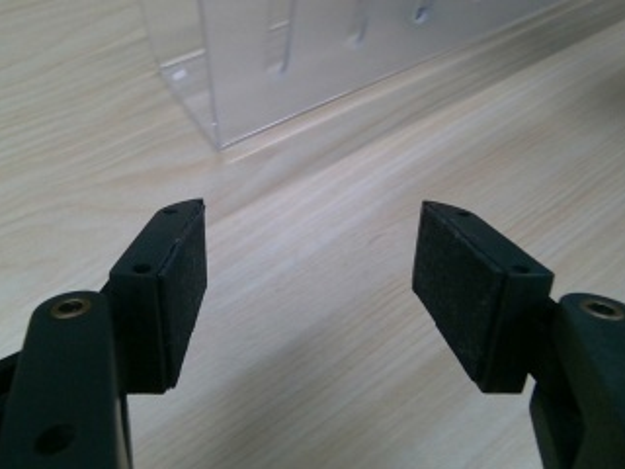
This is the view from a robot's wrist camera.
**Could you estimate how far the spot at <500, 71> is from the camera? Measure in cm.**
22.9 centimetres

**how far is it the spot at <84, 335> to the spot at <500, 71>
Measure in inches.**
9.3 inches

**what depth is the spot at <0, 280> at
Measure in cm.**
14.2 centimetres

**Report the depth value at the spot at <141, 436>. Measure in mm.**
121 millimetres

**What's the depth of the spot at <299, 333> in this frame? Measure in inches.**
5.6 inches

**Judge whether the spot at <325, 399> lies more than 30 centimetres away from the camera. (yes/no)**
No

